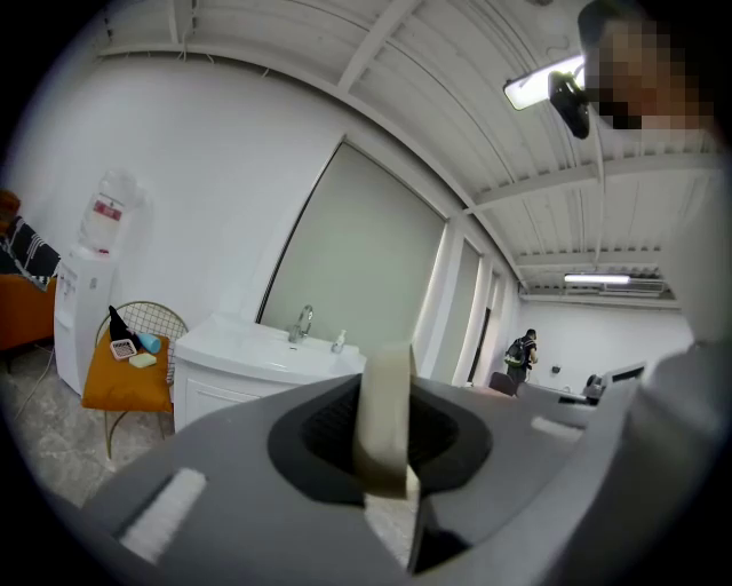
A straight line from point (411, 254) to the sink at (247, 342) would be 1.57 m long.
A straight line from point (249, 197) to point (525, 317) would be 5.00 m long.
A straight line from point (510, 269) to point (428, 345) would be 2.68 m long.
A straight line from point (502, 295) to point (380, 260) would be 2.60 m long.
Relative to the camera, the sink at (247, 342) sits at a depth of 0.70 m.
